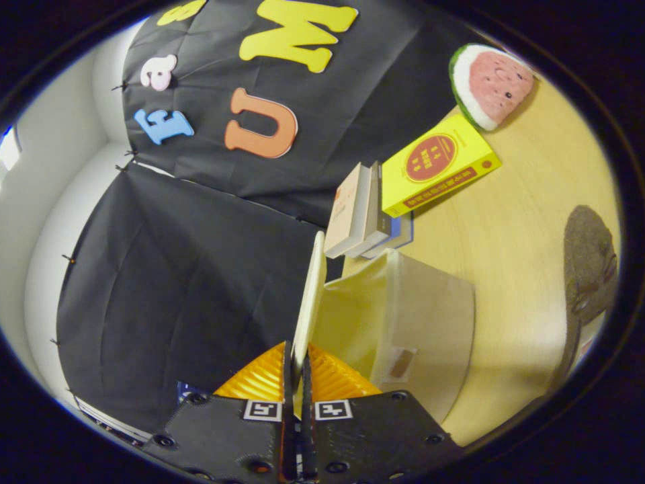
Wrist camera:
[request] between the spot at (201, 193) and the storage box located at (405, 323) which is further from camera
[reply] The spot at (201, 193) sits farther back.
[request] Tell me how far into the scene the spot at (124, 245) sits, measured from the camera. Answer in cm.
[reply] The spot at (124, 245) sits about 85.4 centimetres away.
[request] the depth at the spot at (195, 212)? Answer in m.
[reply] Close to 1.018 metres.
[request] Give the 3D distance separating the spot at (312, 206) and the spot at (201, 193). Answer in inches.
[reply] Approximately 24.4 inches.
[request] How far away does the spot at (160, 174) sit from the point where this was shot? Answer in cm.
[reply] Approximately 100.6 centimetres.
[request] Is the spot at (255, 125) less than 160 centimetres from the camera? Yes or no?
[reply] yes
